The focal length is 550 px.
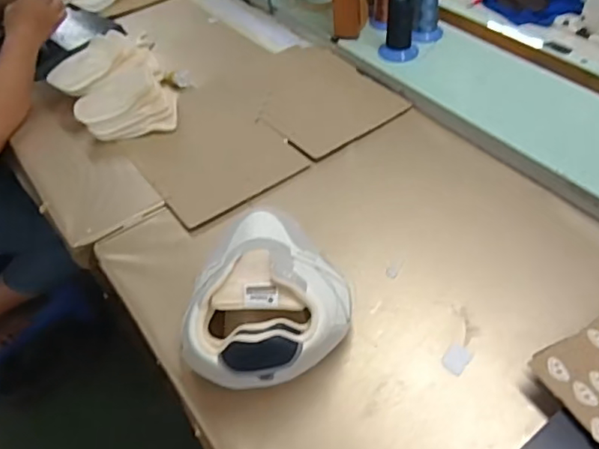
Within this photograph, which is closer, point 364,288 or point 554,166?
point 364,288

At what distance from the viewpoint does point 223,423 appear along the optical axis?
56.3cm

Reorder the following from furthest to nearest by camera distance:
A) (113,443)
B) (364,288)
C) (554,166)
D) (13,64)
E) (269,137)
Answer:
(113,443)
(13,64)
(269,137)
(554,166)
(364,288)

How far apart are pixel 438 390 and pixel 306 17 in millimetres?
796

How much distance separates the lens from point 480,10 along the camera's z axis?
96.0 cm

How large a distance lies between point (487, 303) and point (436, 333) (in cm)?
7.2

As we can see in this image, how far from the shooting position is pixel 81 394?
1.314 m

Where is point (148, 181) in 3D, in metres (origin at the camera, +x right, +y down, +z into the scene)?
(-0.217, -0.064, 0.827)

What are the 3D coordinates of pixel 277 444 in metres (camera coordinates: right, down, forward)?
(-0.018, 0.211, 0.542)

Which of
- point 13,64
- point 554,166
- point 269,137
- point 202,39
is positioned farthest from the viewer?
point 202,39

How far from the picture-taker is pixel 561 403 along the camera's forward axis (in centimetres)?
49.9

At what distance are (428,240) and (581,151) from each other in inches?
10.22

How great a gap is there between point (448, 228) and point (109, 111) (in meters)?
0.551

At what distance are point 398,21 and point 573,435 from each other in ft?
2.235

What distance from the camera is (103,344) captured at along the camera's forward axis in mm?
1335

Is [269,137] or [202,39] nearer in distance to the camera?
[269,137]

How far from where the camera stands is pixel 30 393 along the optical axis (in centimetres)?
134.0

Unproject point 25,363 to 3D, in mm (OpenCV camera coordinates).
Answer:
(-643, 329, 1375)

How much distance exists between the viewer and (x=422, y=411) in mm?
544

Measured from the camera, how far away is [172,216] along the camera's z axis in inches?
30.46

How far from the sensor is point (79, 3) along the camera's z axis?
1200 millimetres

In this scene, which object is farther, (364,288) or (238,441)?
(364,288)

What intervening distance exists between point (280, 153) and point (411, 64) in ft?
0.956
